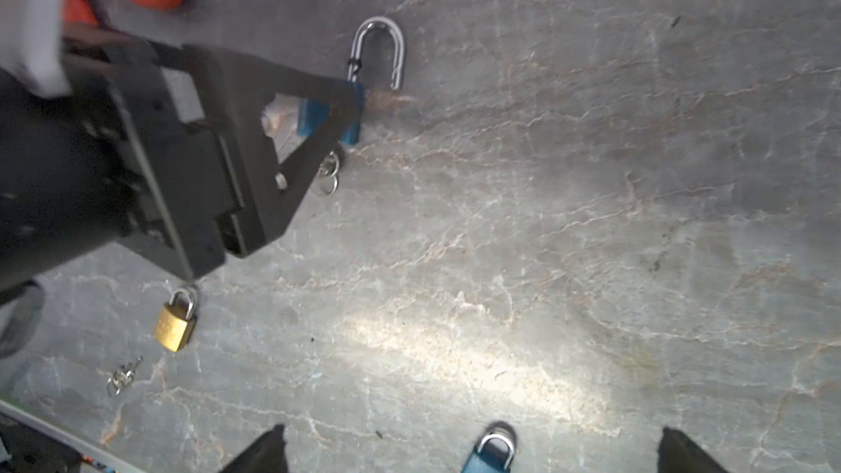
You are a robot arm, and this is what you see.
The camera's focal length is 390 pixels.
Question: Give the two-axis move, ignoring depth, that centers the gripper on the blue padlock at x=486, y=470.
Answer: right by 0.011 meters / down by 0.130 meters

Question: The brass padlock at x=176, y=318: left or right of the hand?
Answer: left

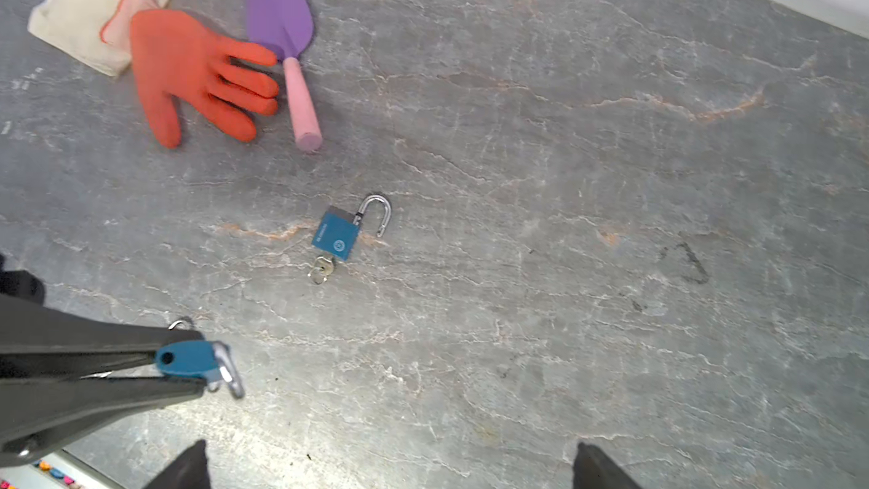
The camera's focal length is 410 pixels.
Question: The blue padlock at x=336, y=233: left or right of the hand?
Answer: left

